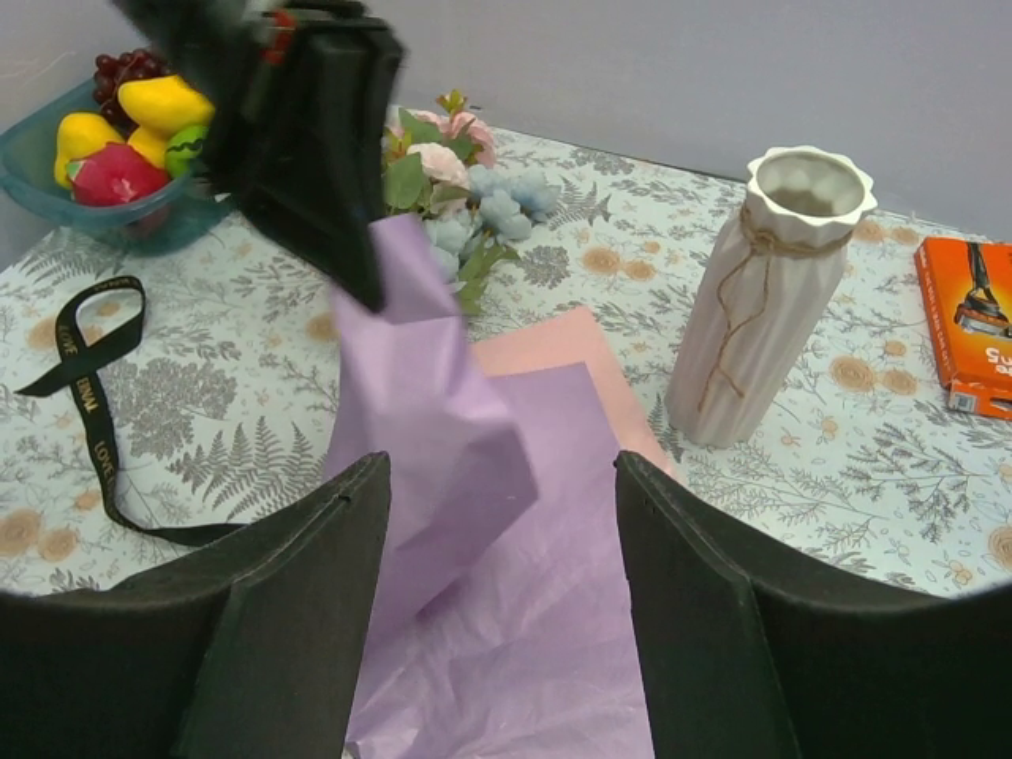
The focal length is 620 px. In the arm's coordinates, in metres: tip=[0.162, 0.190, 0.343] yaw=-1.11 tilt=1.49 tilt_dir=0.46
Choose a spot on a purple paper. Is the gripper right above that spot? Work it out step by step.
Purple paper: pixel (419, 402)
Where the gripper would land: (529, 697)
Offset right in the image ~ -0.046 m
Offset up in the image ~ 0.096 m
Image right, in the arm's axes = (cos(yaw), sin(yaw)) = (cos(-1.11), sin(-1.11)) = (0.445, -0.896)
Image up, in the arm's axes = (-sin(yaw), cos(yaw)) = (0.896, 0.445)
Move = offset right * image right + offset up * image up = -0.046 * (0.445, -0.896) + 0.096 * (0.896, 0.445) = (0.066, 0.084) m
Target = tip + move = (0.162, 0.190) + (0.066, 0.084) = (0.228, 0.274) m
Length of the move = sqrt(0.066**2 + 0.084**2) = 0.107 m
Lined up (within 0.02 m)? 0.107 >= 0.02, so no
